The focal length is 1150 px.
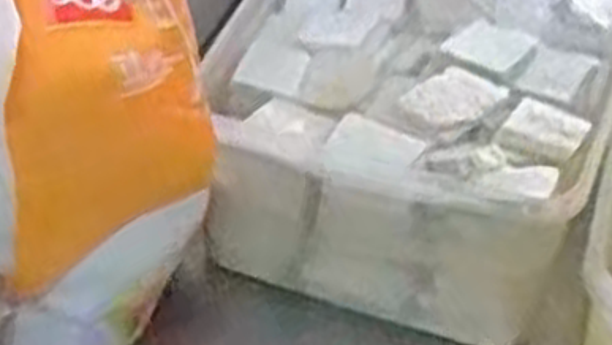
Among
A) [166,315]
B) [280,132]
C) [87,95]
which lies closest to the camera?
[87,95]

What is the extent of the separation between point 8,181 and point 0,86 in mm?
50

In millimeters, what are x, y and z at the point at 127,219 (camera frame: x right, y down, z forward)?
(-80, 21, 512)

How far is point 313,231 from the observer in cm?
54.8

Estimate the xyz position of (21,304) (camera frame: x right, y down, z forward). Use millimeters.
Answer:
(-128, 60, 509)

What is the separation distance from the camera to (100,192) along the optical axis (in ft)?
1.650

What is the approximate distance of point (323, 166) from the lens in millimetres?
520

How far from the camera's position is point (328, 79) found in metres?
0.566

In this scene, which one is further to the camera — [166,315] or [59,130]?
[166,315]

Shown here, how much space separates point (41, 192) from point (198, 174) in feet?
0.232

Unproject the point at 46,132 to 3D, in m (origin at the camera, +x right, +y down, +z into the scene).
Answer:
(-0.109, -0.017, 0.478)

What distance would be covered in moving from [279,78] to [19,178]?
0.141 metres

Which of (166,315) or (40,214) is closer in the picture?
(40,214)

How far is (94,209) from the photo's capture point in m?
0.507

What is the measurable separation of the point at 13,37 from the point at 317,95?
0.540 feet

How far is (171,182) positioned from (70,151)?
1.96 inches

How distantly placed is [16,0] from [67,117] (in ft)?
0.208

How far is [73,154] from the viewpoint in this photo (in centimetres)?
48.8

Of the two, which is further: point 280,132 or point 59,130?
point 280,132

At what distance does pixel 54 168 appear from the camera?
49.0 cm

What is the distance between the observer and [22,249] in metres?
0.505

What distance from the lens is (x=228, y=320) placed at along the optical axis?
0.601 meters

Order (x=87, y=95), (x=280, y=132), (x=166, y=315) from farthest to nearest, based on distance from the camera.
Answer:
(x=166, y=315)
(x=280, y=132)
(x=87, y=95)
